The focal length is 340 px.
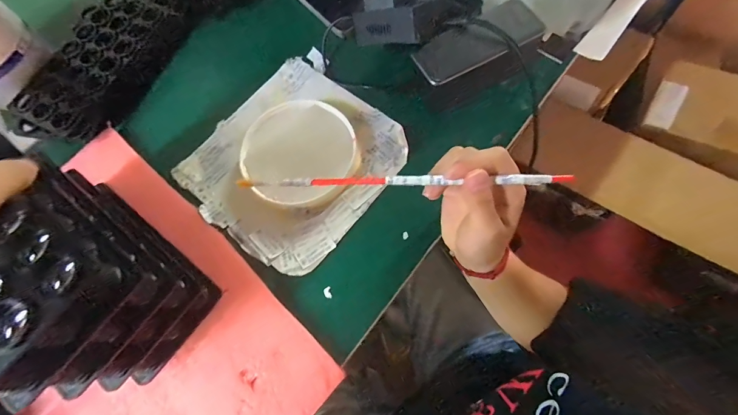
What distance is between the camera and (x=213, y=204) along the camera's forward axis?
35.4cm

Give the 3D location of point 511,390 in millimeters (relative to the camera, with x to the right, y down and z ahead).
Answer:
(136, 175, 324)

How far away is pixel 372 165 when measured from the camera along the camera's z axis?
1.168 ft

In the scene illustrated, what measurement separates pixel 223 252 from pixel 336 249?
0.112 metres

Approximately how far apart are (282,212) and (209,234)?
0.246ft

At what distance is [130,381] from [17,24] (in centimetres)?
42.6

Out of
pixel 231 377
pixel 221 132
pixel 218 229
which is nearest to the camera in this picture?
pixel 231 377

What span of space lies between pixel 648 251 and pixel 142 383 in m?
0.899

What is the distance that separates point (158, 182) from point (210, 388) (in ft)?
0.716

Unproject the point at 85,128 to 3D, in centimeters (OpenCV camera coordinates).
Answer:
(-31.9, -8.9, 38.2)

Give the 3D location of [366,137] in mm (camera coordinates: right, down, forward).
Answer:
(-2, -76, 368)

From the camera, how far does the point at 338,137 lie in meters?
0.348

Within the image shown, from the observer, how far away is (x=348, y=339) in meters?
0.301

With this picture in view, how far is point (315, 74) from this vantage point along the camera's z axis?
398 millimetres

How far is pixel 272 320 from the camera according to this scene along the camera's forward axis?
30.5cm

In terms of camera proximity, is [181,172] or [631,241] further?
[631,241]

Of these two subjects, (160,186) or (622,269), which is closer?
(160,186)

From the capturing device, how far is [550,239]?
84.2cm

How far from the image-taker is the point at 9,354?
0.565 ft

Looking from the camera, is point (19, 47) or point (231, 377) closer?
point (231, 377)

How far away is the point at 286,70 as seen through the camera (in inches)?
15.87

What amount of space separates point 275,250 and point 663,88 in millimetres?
955

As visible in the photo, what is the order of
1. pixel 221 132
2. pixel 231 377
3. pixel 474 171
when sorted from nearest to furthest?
pixel 474 171
pixel 231 377
pixel 221 132
